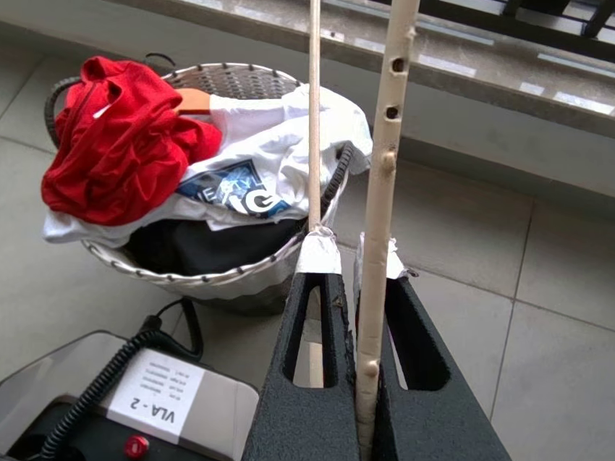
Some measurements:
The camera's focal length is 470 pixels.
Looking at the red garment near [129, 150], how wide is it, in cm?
About 21 cm.
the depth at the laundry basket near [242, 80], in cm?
Somewhere near 71 cm.
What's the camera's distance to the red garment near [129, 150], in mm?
The camera is 548 mm from the red garment near [129, 150].
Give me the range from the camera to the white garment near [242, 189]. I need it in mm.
Depth: 621 mm.
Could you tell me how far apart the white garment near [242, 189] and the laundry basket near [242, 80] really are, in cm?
About 20 cm, straight-line.
